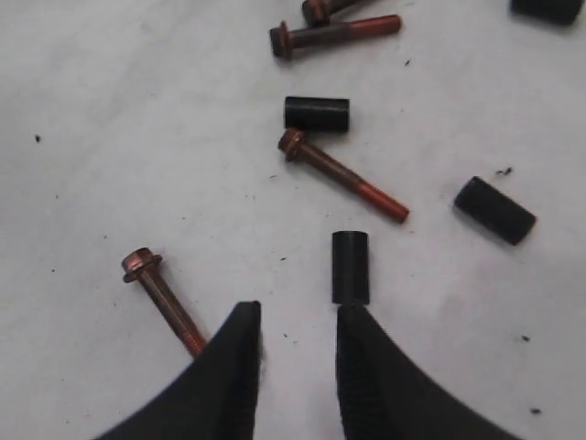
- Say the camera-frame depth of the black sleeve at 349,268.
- Roughly 21 cm
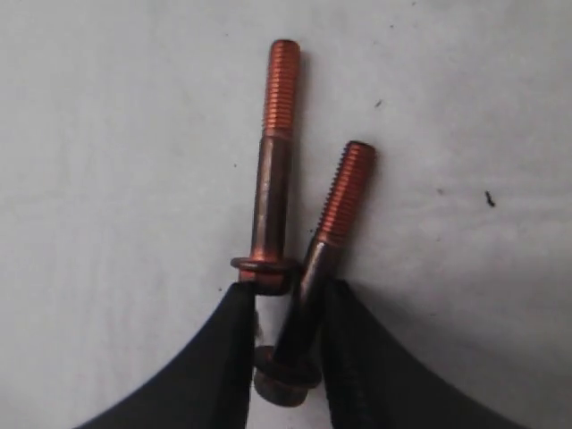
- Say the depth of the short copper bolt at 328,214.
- Roughly 12 cm
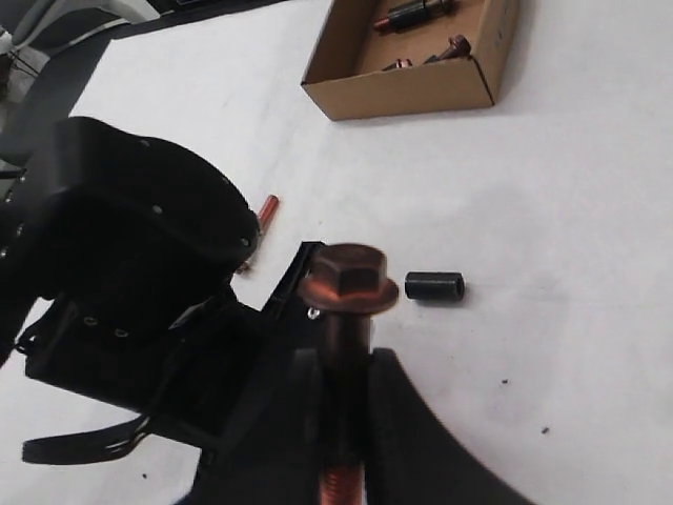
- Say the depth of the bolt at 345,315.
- Roughly 9 cm
